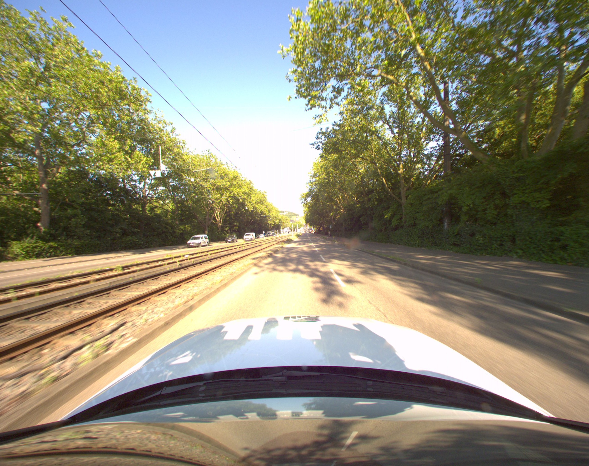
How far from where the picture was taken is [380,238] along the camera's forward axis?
2557cm

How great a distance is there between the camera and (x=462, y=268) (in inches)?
315

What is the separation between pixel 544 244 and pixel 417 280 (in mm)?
5746

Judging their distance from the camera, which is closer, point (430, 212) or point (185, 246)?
point (430, 212)

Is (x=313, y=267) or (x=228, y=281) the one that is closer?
(x=228, y=281)

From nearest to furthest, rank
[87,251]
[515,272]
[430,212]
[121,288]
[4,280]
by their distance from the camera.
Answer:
[121,288]
[515,272]
[4,280]
[430,212]
[87,251]

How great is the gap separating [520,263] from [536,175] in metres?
3.19

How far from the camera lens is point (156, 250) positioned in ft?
89.0

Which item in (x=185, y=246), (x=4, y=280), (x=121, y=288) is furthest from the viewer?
(x=185, y=246)

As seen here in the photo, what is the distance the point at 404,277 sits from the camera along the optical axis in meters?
7.49

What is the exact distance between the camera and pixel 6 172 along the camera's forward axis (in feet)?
53.2

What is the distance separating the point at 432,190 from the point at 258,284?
53.8 ft

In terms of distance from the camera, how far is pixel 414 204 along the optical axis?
56.9ft

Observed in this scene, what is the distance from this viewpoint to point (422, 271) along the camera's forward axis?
8619 mm

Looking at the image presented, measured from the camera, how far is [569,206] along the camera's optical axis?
9.00 metres

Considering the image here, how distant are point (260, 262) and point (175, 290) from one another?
19.1 feet

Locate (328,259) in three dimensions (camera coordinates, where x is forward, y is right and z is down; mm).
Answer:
(12614, 1711, 1597)

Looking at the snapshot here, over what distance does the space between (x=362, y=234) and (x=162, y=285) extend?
31.7 meters

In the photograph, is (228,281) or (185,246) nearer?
(228,281)

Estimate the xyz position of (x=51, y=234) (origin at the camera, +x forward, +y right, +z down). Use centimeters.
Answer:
(1860, -2085, 27)

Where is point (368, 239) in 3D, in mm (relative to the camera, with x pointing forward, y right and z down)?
(31813, 10156, 1106)

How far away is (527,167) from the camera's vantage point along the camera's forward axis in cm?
753

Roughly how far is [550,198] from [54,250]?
104ft
